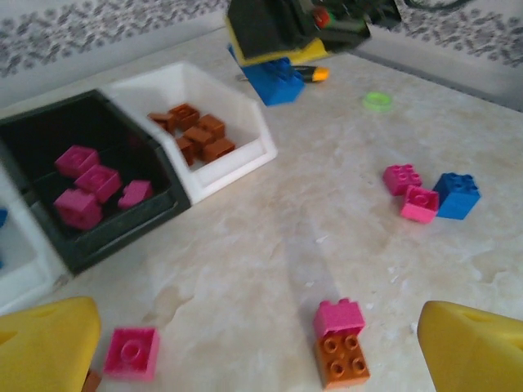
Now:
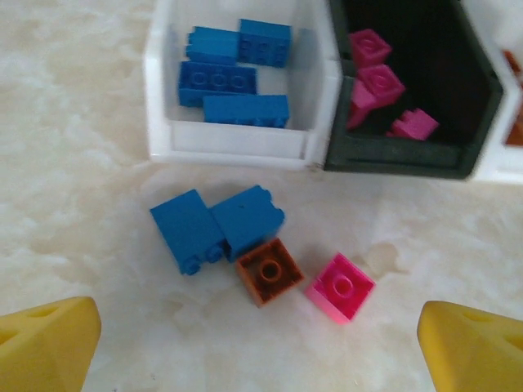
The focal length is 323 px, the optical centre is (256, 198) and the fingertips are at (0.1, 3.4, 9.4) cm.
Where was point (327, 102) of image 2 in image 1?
[32, 231]
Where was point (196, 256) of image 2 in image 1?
out of view
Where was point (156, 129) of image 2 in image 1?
out of view
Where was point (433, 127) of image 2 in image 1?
[147, 187]
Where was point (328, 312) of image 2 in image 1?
[136, 376]
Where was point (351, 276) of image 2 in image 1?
[137, 336]
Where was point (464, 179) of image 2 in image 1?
[190, 205]
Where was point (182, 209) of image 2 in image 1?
out of view
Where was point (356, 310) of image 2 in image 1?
[149, 360]
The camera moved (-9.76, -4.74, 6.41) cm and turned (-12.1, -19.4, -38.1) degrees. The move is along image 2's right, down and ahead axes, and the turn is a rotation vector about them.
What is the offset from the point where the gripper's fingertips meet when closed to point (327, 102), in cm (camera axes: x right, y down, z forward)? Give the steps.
Same point in image 1: (32, 231)
Lens distortion: small
Without the rotation = (32, 231) rotated by (12.1, 19.4, 38.1) degrees = (200, 70)
Shift in x = 200 - 327 = -127 px
Pixels from centre = 200 - 256 = -56 px
Depth = (focal length * move right - pixels from centre * move ahead) / shift = (323 * (-9.76) - (-56) * 6.41) / (-127) = (-3152.48 - (-358.96)) / (-127) = -2793.52 / (-127) = 22.0 cm
Right of the camera = (x - centre x) * depth / focal length = (327 - 256) * 22.0 / 323 = 4.8 cm
Down from the camera = (y - centre y) * depth / focal length = (102 - 198) * 22.0 / 323 = -6.5 cm
From the fingertips = (right, down, depth) - fingertips = (4.8, -6.5, 22.0) - (0.1, 3.4, 9.4) = (4.7, -9.9, 12.6) cm
Would the fingertips close on that exact spot? no
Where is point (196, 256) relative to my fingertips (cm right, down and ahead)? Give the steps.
Same point in image 1: out of view, so can't triangulate
Depth: about 19.2 cm
Right of the camera = (x - centre x) * depth / focal length = (196 - 256) * 19.2 / 323 = -3.6 cm
Down from the camera = (y - centre y) * depth / focal length = (256 - 198) * 19.2 / 323 = 3.4 cm
From the fingertips = (right, down, depth) - fingertips = (-3.6, 3.4, 19.2) - (0.1, 3.4, 9.4) = (-3.7, 0.0, 9.8) cm
Would the fingertips close on that exact spot? no
